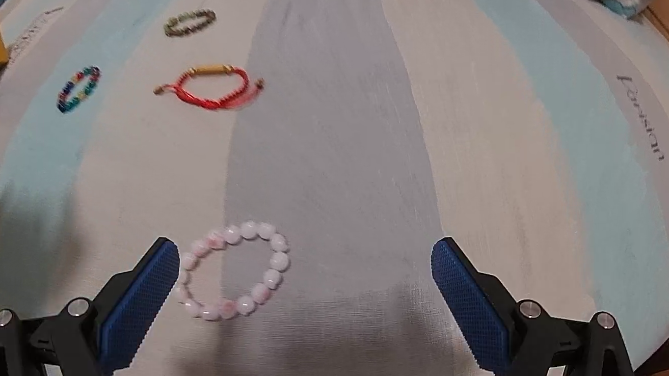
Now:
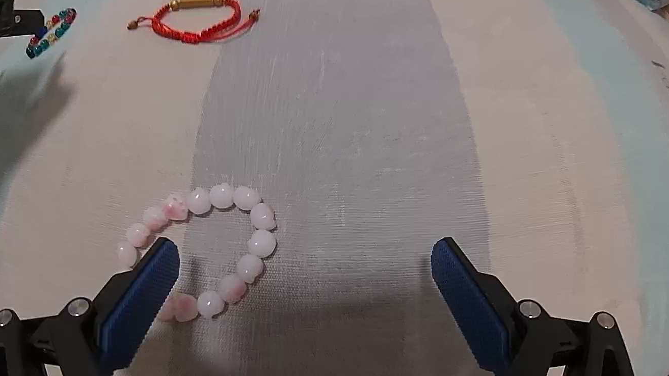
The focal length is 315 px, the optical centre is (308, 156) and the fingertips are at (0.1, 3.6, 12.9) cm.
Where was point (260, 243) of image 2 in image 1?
[278, 261]
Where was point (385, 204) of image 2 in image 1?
[368, 230]
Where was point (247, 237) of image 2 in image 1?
[268, 257]
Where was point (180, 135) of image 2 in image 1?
[212, 185]
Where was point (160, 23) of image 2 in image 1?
[183, 90]
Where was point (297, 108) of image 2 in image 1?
[300, 161]
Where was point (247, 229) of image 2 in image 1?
[268, 252]
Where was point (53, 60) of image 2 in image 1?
[86, 118]
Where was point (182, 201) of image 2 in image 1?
[220, 235]
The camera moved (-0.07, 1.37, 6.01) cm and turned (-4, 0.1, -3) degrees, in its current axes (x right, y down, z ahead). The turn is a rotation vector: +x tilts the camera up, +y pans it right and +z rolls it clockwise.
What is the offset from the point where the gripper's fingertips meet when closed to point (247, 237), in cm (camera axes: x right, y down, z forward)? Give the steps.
Match in image 1: (268, 257)
Lens distortion: small
Without the rotation = (268, 257) rotated by (4, -0.1, 3) degrees = (264, 231)
Disparity in x = 264 - 247 = 17 px
Pixels from centre = 264 - 308 = -44 px
Depth = (focal length * move right - pixels from centre * move ahead) / disparity = (315 * (-0.07) - (-44) * 6.01) / 17 = (-22.05 - (-264.44)) / 17 = 242.39 / 17 = 14.3 cm
Right of the camera: about -2.9 cm
Down from the camera: about 3.8 cm
Offset = (right, down, depth) - fingertips = (-2.9, 3.8, 14.3) - (0.1, 3.6, 12.9) = (-3.0, 0.2, 1.4) cm
Between the fingers? maybe
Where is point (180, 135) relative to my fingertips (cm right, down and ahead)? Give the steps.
Match in image 1: (212, 185)
Lens distortion: too large to triangulate
Depth: about 15.8 cm
Right of the camera: about -6.9 cm
Down from the camera: about -1.1 cm
Offset = (right, down, depth) - fingertips = (-6.9, -1.1, 15.8) - (0.1, 3.6, 12.9) = (-7.0, -4.7, 2.9) cm
Between the fingers? no
